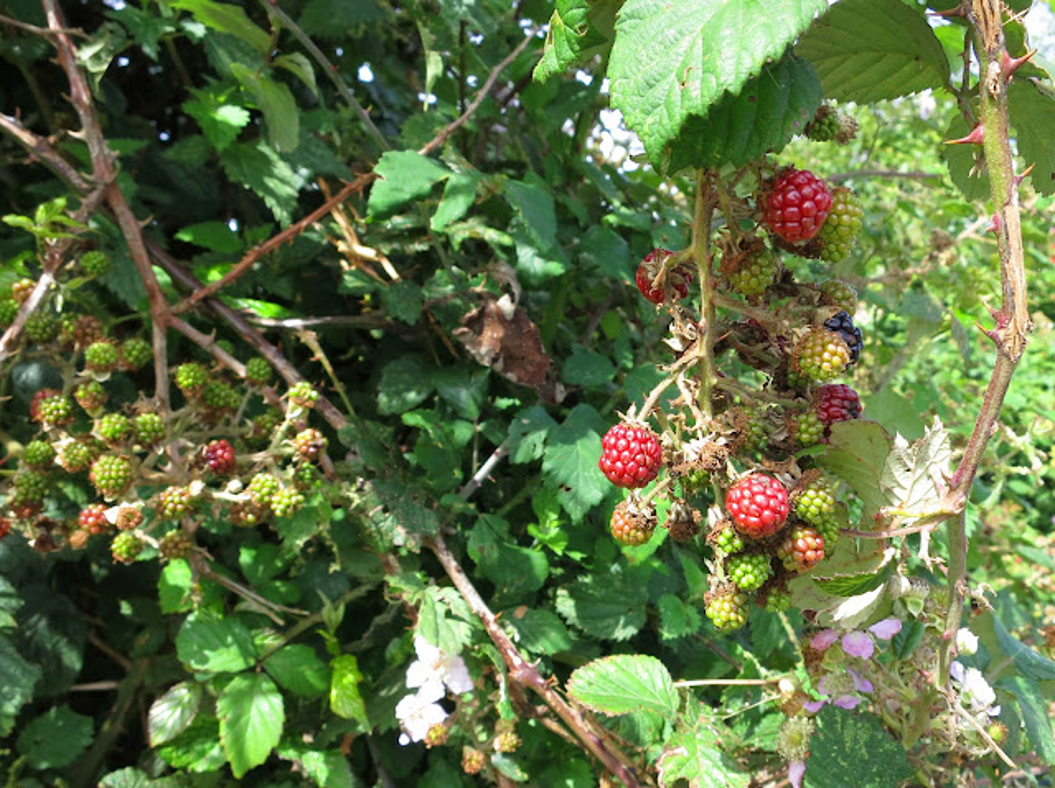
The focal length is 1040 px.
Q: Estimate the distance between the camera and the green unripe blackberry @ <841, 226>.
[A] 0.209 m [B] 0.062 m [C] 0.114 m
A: A
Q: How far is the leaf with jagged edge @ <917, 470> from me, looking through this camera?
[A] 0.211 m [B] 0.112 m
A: A
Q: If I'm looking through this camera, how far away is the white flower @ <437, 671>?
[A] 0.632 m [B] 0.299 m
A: B
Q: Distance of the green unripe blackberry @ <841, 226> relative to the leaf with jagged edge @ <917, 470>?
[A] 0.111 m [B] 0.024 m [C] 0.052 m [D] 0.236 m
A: C
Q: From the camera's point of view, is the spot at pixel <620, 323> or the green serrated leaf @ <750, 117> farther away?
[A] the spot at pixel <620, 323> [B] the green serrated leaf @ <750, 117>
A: A
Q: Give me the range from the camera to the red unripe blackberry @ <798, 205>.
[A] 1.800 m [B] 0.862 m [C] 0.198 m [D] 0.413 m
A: C
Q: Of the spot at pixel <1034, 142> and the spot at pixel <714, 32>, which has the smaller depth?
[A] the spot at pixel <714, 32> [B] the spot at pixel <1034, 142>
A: A
